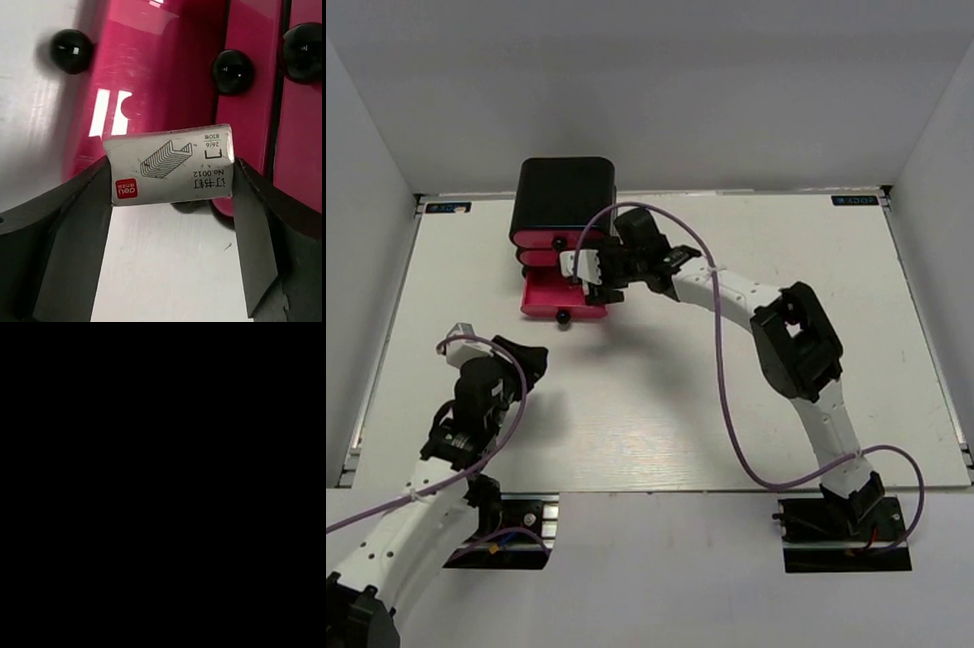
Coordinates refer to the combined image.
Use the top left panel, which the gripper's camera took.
**Teleop check — nudging the hand 2.2 inches forward, would it still be short of the bottom drawer @ (146, 65)?
A: Yes B: No**
A

**which way to nudge the arm for the bottom drawer @ (146, 65), left or right
A: right B: left**
B

**Give me the fingertip distance to the whitish block @ (163, 161).**
0.6 inches.

